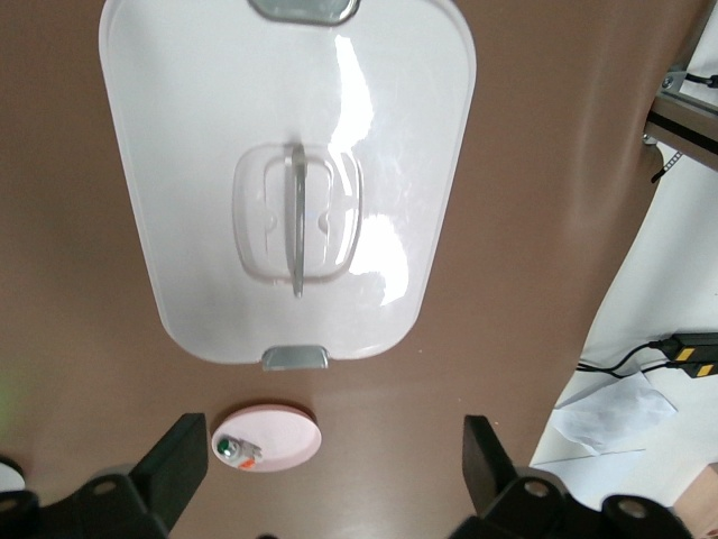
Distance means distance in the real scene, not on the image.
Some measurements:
d(the spot at (230,286), the spot at (246,118)): 14 cm.
the spot at (323,356) depth: 43 cm.
the spot at (246,118) z-depth: 28 cm.
real distance the spot at (323,356) to the spot at (579,417): 70 cm.
